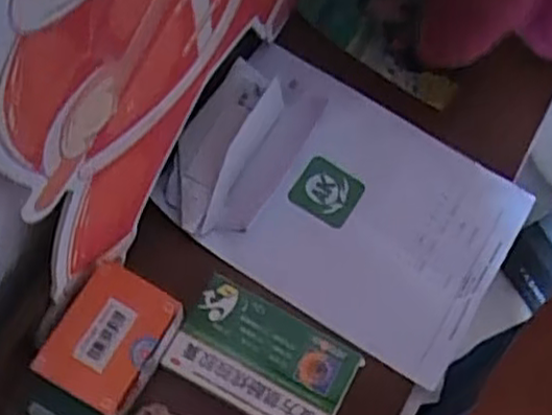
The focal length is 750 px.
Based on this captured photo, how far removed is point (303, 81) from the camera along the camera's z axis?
2.300ft

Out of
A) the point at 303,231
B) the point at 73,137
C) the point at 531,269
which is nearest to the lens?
the point at 73,137

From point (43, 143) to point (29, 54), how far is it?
66 mm

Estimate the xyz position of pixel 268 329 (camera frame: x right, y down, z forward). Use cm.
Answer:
(-0.6, 9.8, 60.3)

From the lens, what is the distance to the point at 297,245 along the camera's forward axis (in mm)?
644

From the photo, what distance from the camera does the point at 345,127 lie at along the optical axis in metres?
0.68

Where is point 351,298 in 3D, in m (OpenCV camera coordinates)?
(0.065, 0.078, 0.647)

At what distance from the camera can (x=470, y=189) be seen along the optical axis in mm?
681

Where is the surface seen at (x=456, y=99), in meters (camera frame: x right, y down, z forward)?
(0.166, -0.099, 0.688)

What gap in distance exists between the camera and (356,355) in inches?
23.80

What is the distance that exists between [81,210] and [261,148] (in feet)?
0.60

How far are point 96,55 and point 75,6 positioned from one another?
4.8 centimetres

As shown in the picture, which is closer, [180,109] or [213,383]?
[180,109]

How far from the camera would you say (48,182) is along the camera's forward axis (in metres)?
0.45

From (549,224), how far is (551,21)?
1.921 ft

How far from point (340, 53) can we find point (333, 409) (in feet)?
1.11

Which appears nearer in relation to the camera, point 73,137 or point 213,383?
point 73,137

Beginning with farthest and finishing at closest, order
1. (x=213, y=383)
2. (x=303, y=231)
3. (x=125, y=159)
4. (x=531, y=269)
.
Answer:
(x=531, y=269), (x=303, y=231), (x=213, y=383), (x=125, y=159)

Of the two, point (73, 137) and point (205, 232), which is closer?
point (73, 137)

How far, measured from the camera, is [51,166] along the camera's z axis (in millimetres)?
440

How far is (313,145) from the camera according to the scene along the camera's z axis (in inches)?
26.30

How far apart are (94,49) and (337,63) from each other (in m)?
0.36

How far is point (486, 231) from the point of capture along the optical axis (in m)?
0.67
